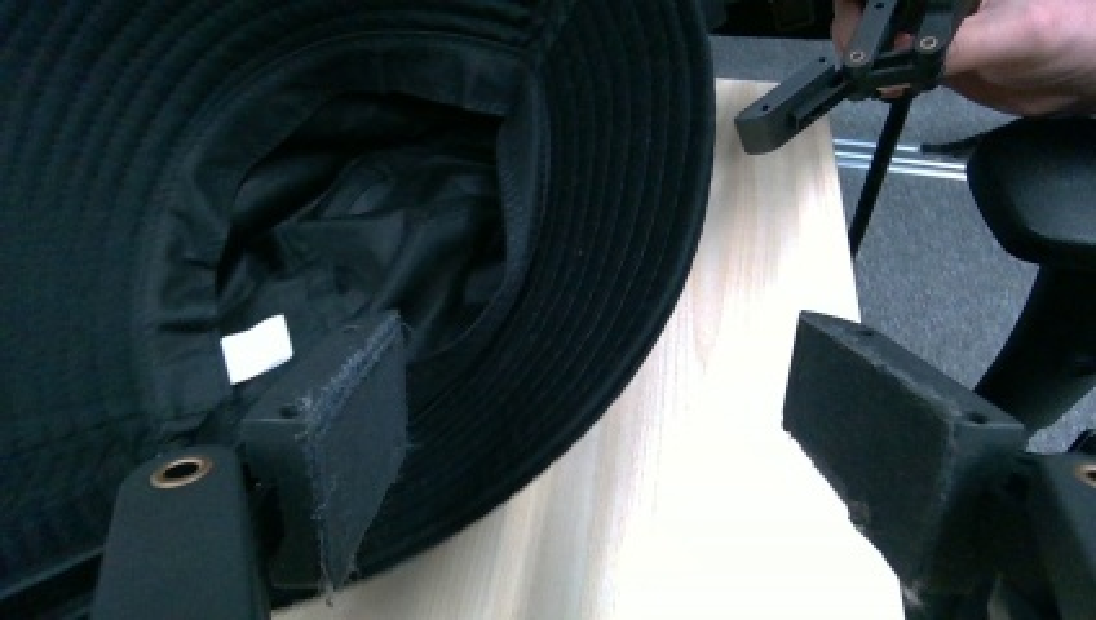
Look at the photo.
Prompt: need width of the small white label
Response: 0.030 m

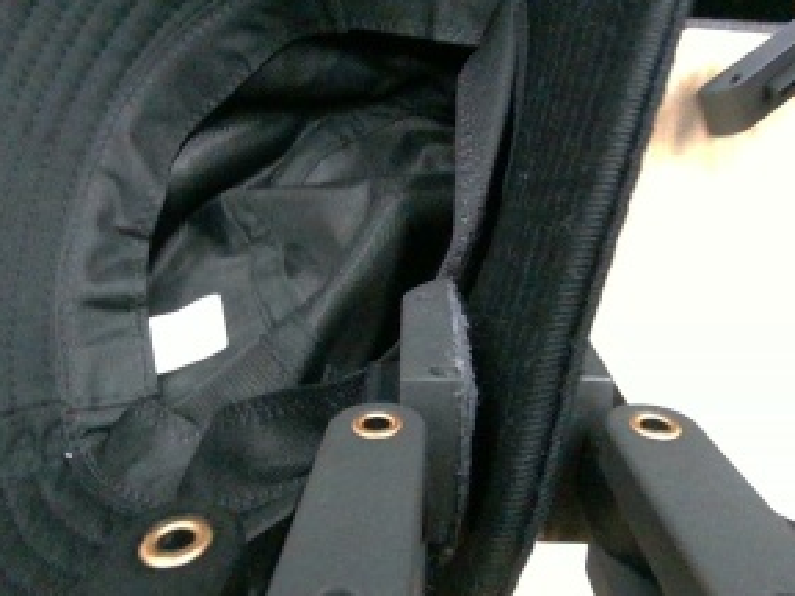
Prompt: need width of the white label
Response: 0.029 m

